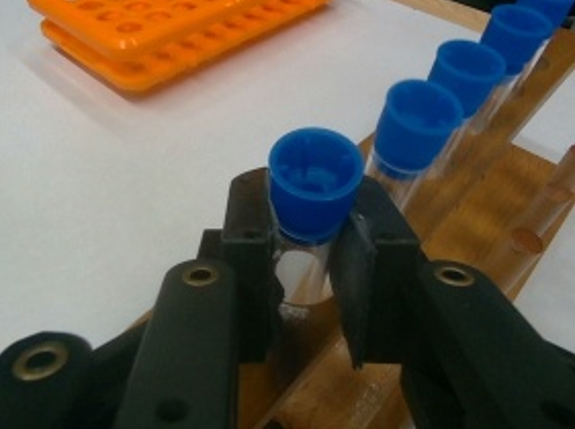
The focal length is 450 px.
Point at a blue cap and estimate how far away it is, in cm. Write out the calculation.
Pixel: (316, 160)
Opposite edges: (316, 129), (316, 242)
Apparent size = 242 - 129 = 113 px
Physical size ~ 2.1 cm
Distance = focal length * physical size / apparent size = 450 * 2.1 / 113 = 8.4 cm
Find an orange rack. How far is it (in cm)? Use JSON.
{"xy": [148, 13], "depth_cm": 29.7}
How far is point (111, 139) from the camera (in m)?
0.275
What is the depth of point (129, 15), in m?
0.292
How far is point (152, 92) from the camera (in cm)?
31.2
